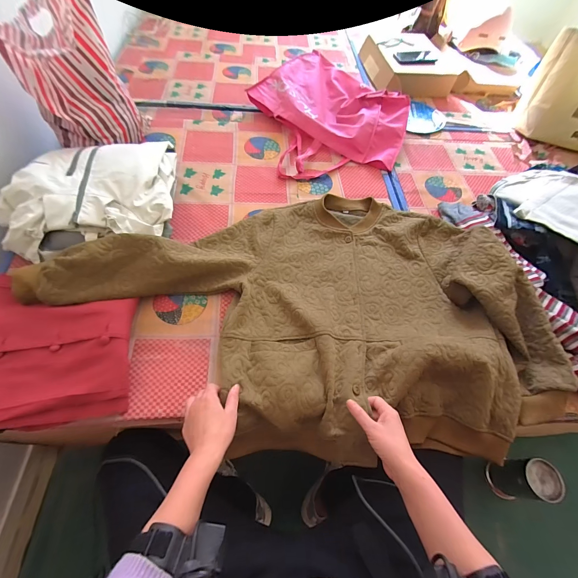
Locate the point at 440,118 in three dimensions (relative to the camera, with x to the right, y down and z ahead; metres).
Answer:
(0.589, -0.663, 1.134)

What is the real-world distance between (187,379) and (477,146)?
4.044ft

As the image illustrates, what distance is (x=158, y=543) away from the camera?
1.016 feet

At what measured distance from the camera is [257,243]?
715 mm

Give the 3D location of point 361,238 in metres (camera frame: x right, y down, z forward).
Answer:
(0.192, -0.135, 0.773)

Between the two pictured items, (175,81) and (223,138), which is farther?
(175,81)

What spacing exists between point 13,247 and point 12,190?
0.122 meters

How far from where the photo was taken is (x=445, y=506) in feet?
1.210

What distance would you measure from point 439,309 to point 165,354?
59.9 cm

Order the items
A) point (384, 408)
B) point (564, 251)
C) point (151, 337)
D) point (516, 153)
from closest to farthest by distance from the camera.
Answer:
point (384, 408) → point (151, 337) → point (564, 251) → point (516, 153)

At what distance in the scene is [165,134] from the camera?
0.959 m

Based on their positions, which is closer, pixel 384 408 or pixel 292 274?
pixel 384 408

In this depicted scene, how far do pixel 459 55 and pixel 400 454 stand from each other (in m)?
1.614

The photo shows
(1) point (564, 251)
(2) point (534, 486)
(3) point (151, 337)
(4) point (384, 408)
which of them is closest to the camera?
(4) point (384, 408)

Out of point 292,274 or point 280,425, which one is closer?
point 280,425

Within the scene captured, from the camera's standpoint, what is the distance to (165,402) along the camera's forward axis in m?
0.530

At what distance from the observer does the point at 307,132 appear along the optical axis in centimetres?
95.2

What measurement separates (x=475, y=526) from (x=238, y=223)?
1283 mm

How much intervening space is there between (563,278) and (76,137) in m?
1.290

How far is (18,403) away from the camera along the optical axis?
46.2cm

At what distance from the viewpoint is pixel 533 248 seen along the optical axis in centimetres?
75.9

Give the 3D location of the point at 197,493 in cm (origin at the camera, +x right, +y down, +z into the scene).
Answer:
(-11.5, 25.9, 36.9)

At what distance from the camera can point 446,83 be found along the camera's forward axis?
1.207 metres
